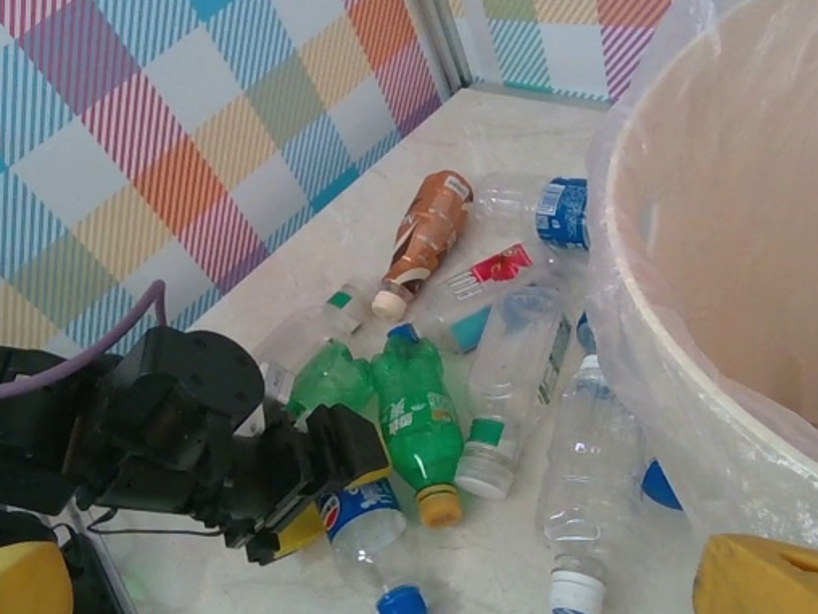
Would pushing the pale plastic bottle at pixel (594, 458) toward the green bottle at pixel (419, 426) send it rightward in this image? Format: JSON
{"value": "no"}
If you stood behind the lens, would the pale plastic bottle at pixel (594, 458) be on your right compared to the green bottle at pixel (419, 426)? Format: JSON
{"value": "yes"}
